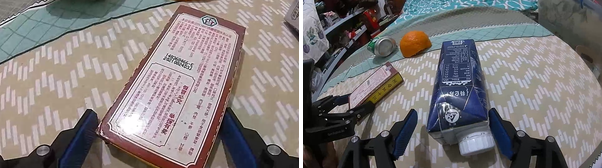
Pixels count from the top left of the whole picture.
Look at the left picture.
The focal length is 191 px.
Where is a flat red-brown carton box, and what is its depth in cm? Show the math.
Position in the image: (180, 85)
Endpoints: (137, 67), (225, 109)
Apparent span = sqrt((225 - 137)**2 + (109 - 67)**2) = 98 px
Actual span ~ 5.8 cm
Distance = focal length * actual span / apparent span = 191 * 5.8 / 98 = 11.3 cm
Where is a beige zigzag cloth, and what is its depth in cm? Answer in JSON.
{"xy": [9, 92], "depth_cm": 13.0}
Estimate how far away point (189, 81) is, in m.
0.111
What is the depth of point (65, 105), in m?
0.126
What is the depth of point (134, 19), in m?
0.182
